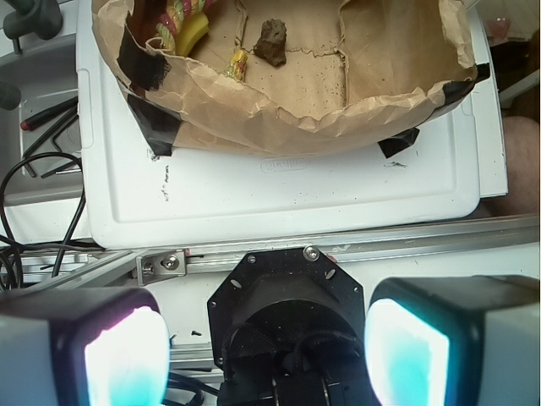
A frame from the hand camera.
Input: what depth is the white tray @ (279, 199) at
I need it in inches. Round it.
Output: Approx. 11 inches
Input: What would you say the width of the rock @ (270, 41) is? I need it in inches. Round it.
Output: Approx. 1 inch
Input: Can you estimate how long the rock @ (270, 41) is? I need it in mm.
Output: Approx. 39 millimetres
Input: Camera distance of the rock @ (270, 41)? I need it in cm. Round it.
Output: Approx. 25 centimetres
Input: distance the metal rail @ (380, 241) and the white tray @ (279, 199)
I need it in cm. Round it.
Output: Approx. 11 centimetres
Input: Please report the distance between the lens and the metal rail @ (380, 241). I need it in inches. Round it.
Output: Approx. 11 inches
